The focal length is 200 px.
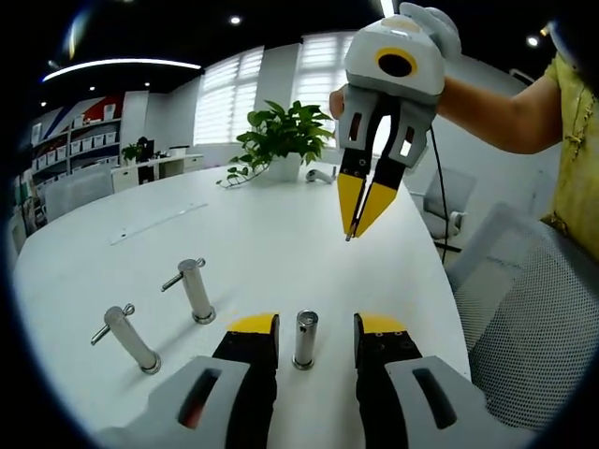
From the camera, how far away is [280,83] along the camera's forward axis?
7.341 feet

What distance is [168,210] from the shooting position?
16.31 inches

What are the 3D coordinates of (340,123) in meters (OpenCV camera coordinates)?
(0.021, -0.086, 0.145)

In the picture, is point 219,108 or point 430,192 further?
point 219,108

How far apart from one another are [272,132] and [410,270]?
26.96 inches

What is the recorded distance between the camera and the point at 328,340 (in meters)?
0.164

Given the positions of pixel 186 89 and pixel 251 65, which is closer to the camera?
pixel 251 65

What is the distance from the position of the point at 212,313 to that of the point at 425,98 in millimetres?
272

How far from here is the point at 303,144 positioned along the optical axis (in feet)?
2.393

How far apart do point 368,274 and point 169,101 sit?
5.881m

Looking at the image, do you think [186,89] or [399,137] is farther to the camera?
[186,89]

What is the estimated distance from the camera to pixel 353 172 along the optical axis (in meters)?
0.146

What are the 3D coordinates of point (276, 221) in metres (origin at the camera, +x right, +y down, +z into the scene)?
(-0.080, -0.015, 0.417)

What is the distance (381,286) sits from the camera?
24.4 cm

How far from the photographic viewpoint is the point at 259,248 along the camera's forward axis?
0.307m

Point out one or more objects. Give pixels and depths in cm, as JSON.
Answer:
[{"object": "potted plant", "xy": [282, 136], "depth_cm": 68.6}, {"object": "bare metal pin", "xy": [304, 340], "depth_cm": 11.7}]

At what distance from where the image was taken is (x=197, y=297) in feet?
0.492

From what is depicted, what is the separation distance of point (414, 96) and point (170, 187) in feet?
2.745
